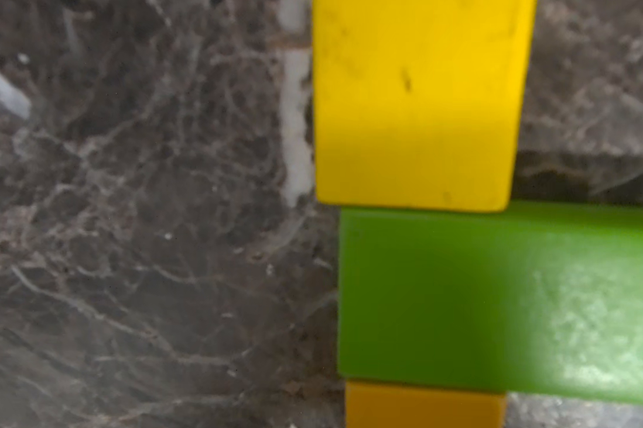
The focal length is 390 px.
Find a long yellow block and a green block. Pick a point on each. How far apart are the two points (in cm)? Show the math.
Long yellow block: at (422, 1), depth ≈ 5.1 cm
Green block: at (574, 301), depth ≈ 6.1 cm
Offset in the image plane ≈ 4.5 cm
Depth offset = 6.1 - 5.1 = 1.0 cm
Total distance = √(offset in the image plane² + depth offset²) = √(4.5² + 1.0²) = 4.6 cm
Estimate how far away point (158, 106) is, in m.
0.074
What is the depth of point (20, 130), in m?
0.078
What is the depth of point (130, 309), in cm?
8.9
